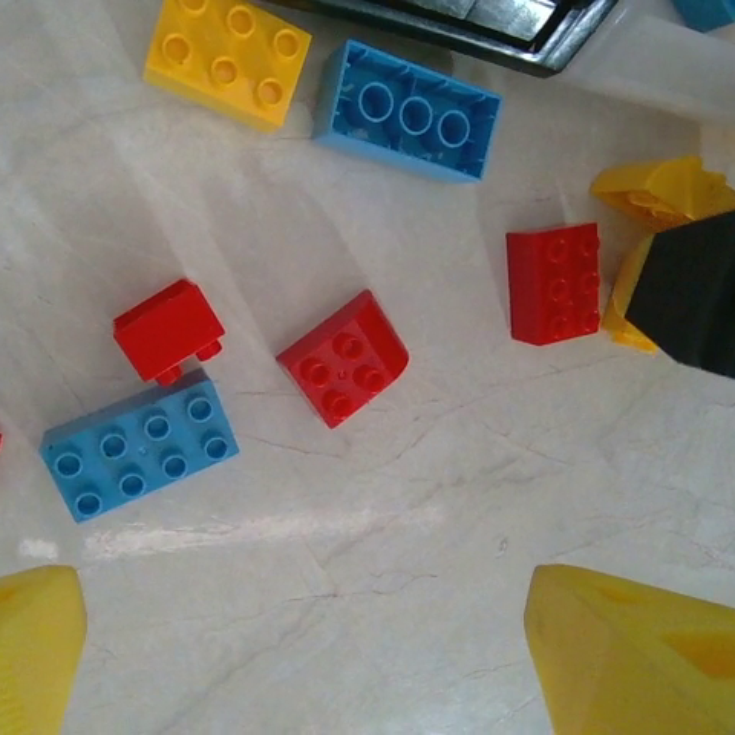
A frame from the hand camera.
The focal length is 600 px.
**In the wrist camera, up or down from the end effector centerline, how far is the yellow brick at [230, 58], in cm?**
7.8 cm up.

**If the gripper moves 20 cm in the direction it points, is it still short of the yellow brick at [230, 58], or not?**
No.

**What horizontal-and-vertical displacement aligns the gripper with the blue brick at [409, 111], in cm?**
4.0 cm right and 6.1 cm up.

